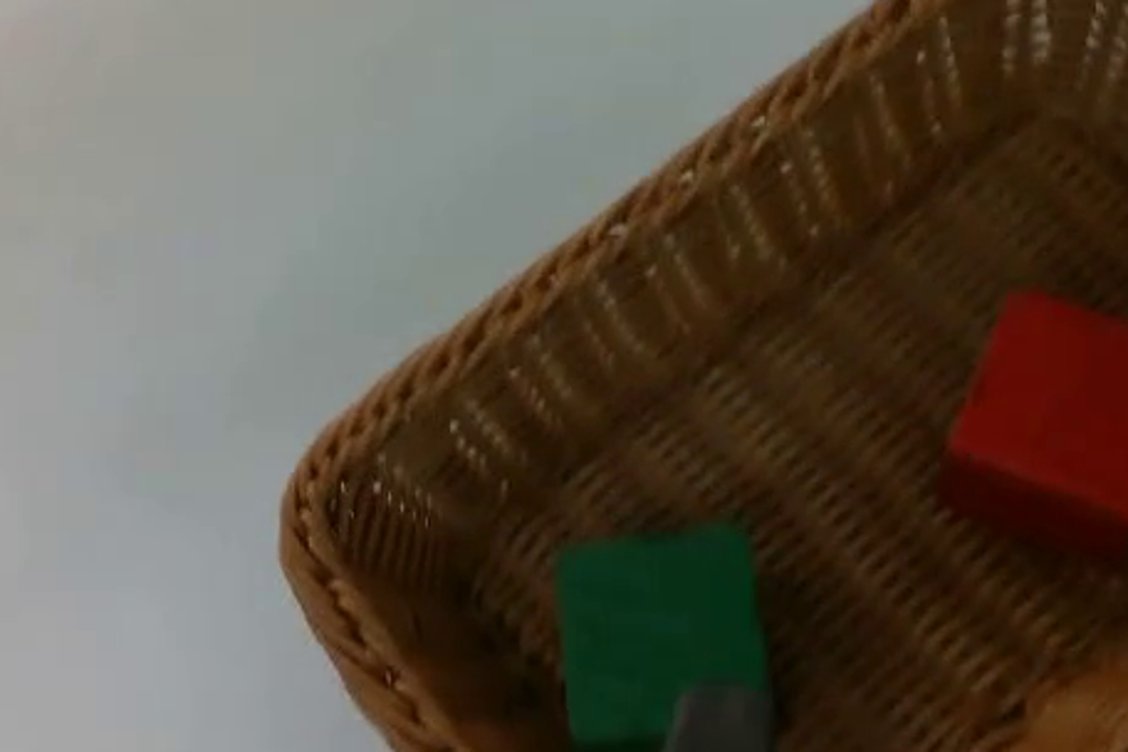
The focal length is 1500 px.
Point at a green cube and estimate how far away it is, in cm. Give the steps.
Pixel: (656, 636)
Edges: (561, 660), (762, 631)
Size in the image = √((762 - 561)² + (660 - 631)²) = 203 px
Physical size ≈ 4.9 cm
Distance from the camera = focal length · physical size / size in the image = 1500 · 4.9 / 203 = 36.2 cm
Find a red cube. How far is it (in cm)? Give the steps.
Pixel: (1072, 416)
Edges: (1032, 536), (1105, 315)
Size in the image = √((1105 - 1032)² + (536 - 315)²) = 233 px
Physical size ≈ 6.1 cm
Distance from the camera = focal length · physical size / size in the image = 1500 · 6.1 / 233 = 39.3 cm
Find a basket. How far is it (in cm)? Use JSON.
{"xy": [676, 213], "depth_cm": 40.3}
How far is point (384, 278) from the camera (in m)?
0.47
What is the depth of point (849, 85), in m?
0.41
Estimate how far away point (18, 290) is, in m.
0.49
